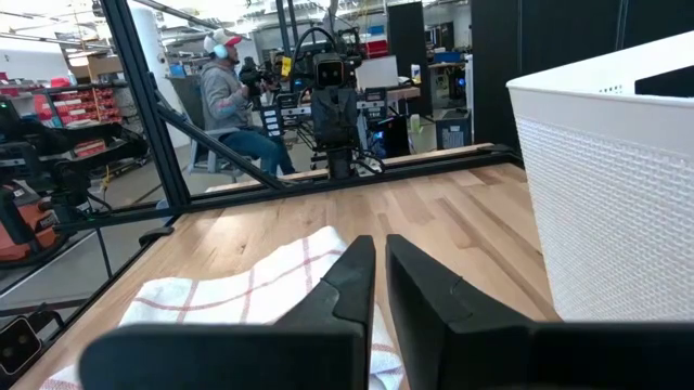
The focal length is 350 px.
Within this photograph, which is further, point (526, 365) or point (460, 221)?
point (460, 221)

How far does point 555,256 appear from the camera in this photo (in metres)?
0.298

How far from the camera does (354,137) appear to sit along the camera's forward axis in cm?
73.7

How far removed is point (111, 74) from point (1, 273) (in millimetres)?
2542

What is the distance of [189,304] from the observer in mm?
334

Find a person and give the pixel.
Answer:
(222, 88)

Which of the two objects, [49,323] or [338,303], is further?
[49,323]

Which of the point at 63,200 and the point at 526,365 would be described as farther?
the point at 63,200

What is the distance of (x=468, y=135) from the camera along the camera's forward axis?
2.967 metres

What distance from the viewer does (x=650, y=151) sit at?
0.167 meters

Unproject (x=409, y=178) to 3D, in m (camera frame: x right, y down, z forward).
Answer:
(0.132, -0.040, 0.765)

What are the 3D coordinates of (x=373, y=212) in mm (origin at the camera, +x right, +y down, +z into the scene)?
(43, 28, 609)

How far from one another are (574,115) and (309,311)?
223 millimetres

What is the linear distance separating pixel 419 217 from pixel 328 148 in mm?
282

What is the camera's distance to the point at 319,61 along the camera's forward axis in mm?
603

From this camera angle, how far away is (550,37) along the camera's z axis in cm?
225.7

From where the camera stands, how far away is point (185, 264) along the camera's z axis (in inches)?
21.14

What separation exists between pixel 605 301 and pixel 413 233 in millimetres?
280
